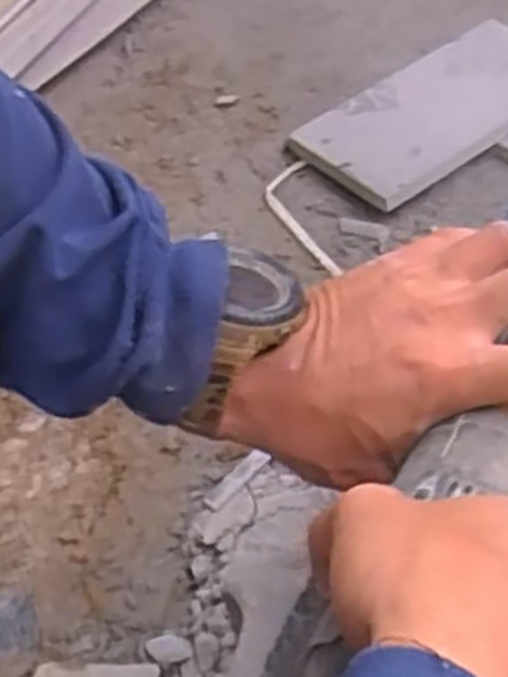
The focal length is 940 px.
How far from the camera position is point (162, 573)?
64.8cm

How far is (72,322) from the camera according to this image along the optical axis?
13.06 inches

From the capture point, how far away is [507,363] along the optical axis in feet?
1.09

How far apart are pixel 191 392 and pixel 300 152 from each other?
0.58 metres

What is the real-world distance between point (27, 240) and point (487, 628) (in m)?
0.18

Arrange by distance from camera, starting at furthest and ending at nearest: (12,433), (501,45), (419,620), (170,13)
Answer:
(170,13)
(501,45)
(12,433)
(419,620)

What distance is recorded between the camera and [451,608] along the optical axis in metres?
0.23

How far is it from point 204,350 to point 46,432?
0.42 metres

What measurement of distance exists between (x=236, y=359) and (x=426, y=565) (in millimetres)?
124

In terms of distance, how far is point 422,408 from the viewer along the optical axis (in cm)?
33.9

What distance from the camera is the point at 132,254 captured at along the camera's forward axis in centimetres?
33.1

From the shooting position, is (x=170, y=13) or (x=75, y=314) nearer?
(x=75, y=314)

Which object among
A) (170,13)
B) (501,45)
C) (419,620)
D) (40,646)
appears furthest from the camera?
(170,13)

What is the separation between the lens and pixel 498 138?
34.09 inches

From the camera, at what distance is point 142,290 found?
33.1cm

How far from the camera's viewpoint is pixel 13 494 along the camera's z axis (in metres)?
0.70

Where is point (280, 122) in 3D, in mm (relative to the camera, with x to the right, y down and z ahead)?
(27, -216, 937)

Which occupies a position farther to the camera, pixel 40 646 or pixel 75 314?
pixel 40 646

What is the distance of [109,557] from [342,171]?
0.41 metres

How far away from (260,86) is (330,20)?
0.15 meters

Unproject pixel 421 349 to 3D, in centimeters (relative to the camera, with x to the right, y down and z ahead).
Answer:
(6.1, 0.4, 33.9)

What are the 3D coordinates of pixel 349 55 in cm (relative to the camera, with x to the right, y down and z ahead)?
(10.4, -30.9, 101.0)

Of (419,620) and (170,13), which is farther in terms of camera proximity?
(170,13)
